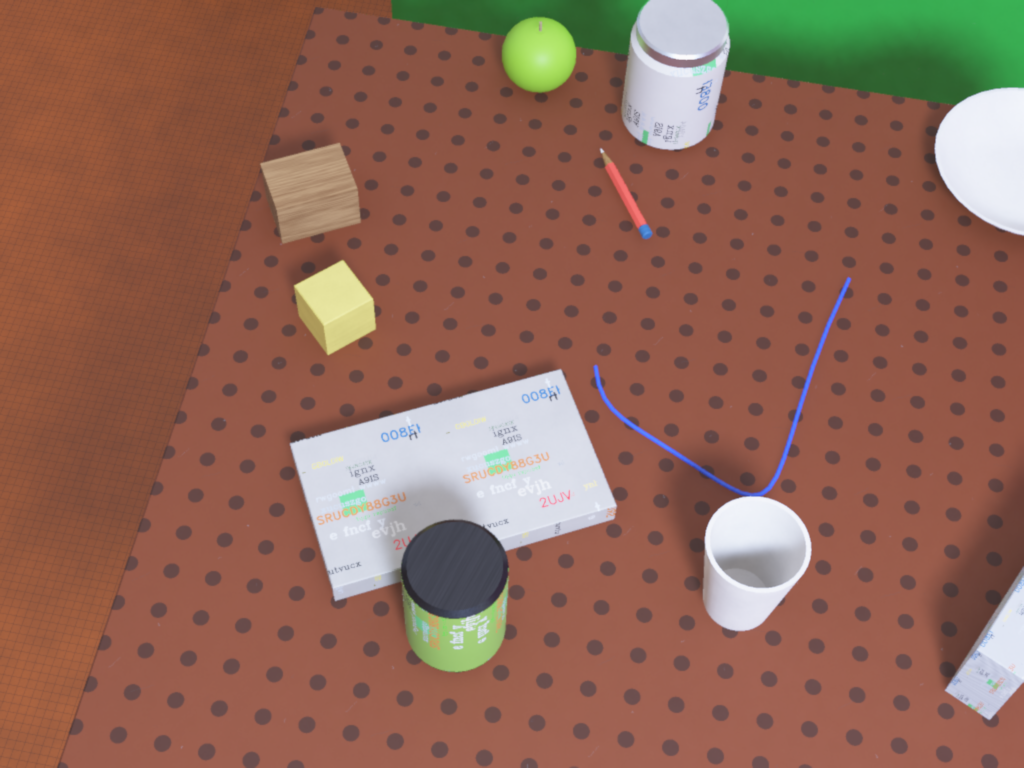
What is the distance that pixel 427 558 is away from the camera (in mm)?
1057

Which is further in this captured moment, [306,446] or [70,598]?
[70,598]

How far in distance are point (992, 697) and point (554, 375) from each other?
1.336 ft

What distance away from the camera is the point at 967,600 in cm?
117.1

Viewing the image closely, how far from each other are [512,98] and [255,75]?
52.93 inches

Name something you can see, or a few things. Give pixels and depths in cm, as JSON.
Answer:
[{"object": "box", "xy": [447, 471], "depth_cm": 118.8}]

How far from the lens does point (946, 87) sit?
1.850 metres

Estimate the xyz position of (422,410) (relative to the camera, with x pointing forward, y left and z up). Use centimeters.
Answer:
(121.6, 7.0, -2.1)

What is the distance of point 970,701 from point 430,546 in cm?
41.0

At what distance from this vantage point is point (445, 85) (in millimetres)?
1421

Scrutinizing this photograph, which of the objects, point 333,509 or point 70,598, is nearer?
point 333,509

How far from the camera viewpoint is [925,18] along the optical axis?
1764mm

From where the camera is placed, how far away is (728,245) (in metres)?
1.336

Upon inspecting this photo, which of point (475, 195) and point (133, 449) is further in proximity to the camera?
point (133, 449)

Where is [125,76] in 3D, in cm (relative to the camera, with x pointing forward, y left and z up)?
(264.8, 66.2, 52.7)

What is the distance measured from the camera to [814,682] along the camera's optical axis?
44.67 inches

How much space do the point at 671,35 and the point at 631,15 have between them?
1.853 feet

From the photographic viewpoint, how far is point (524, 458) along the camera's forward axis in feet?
3.924
